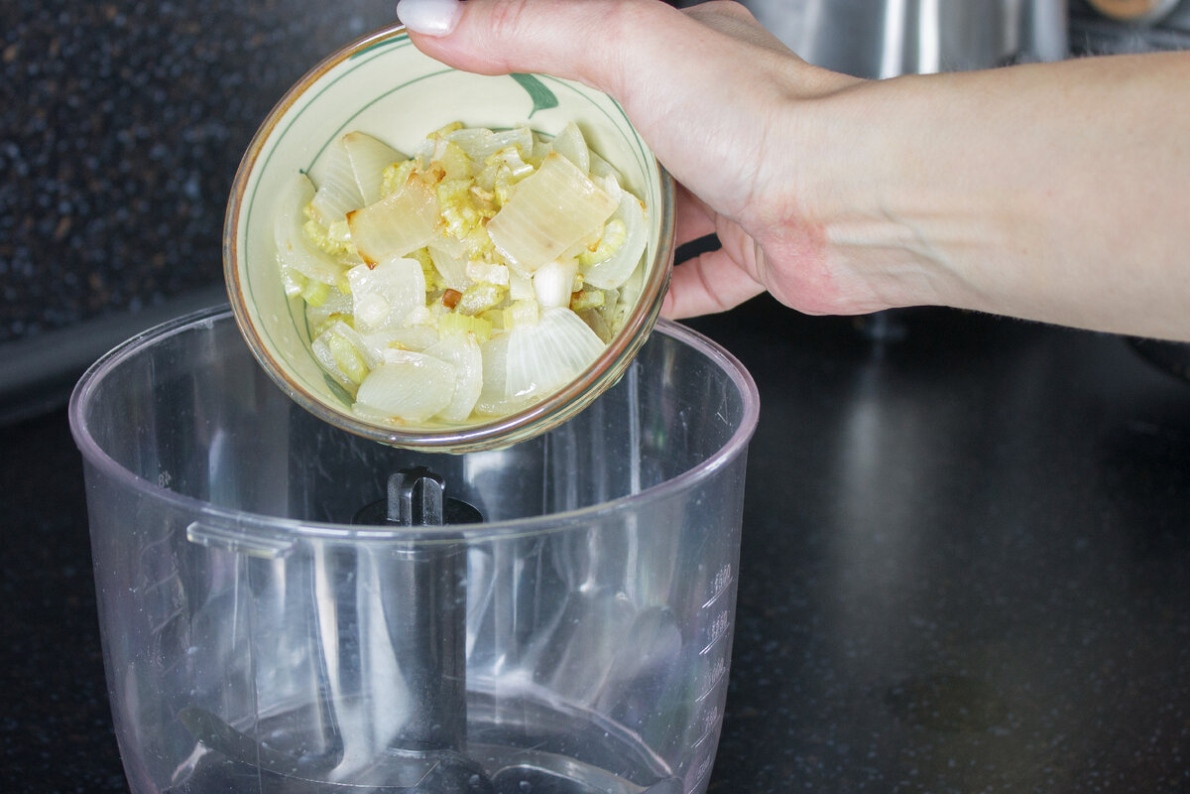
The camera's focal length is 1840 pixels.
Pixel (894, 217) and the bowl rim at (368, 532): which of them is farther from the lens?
pixel (894, 217)

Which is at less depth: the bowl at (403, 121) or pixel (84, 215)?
bowl at (403, 121)

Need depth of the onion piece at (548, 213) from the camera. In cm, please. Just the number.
51.4

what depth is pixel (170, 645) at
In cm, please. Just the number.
46.8

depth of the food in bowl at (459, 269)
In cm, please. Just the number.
53.7

